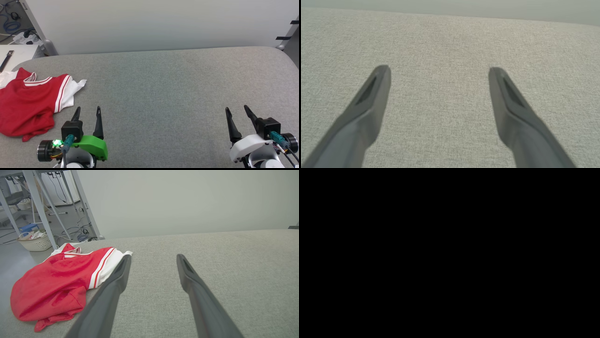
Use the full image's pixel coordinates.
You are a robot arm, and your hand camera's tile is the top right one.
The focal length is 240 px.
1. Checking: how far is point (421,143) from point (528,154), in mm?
186 millimetres
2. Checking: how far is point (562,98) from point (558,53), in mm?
103 millimetres
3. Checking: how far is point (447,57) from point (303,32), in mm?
239 millimetres
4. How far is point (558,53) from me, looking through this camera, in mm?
382 millimetres
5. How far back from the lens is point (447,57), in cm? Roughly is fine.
35 centimetres
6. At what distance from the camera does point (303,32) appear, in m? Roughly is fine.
0.37 metres
